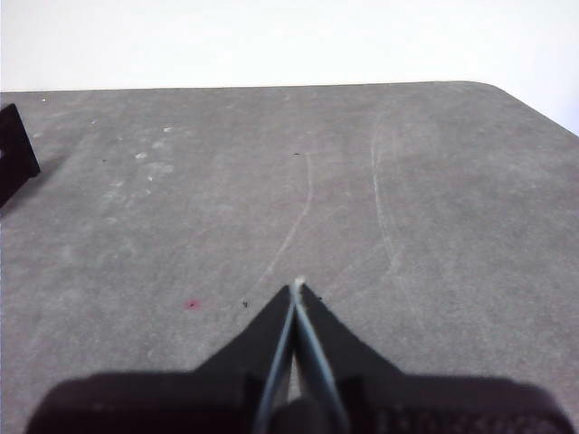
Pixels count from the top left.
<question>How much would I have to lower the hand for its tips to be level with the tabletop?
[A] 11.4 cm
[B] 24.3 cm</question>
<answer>A</answer>
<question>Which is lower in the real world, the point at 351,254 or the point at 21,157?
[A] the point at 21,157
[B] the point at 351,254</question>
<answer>B</answer>
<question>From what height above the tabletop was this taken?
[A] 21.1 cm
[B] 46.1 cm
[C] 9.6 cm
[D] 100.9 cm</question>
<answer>A</answer>
